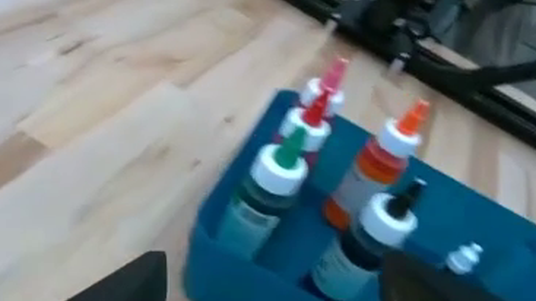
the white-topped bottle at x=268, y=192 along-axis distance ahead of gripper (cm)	15.6
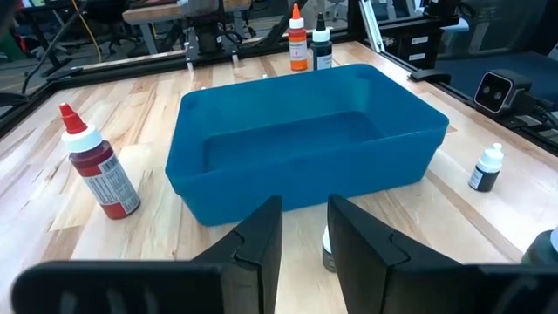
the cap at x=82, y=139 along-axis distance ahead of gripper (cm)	13.5
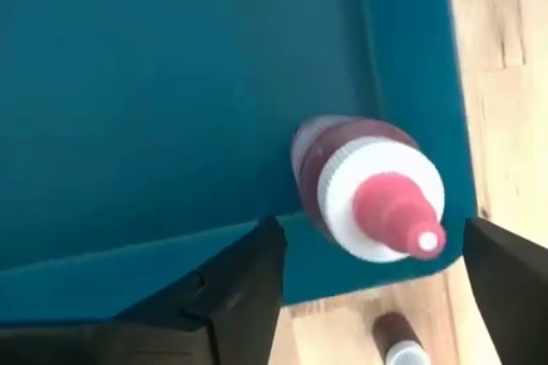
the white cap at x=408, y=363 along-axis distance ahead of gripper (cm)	3.2
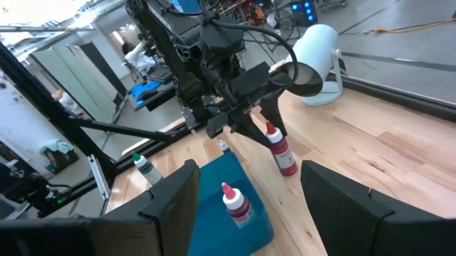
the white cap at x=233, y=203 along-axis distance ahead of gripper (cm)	16.5
